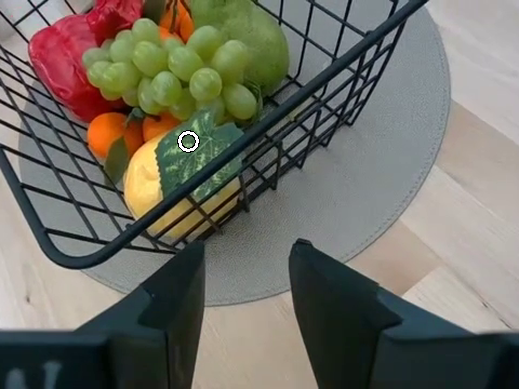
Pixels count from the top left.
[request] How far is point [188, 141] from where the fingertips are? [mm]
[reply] 93
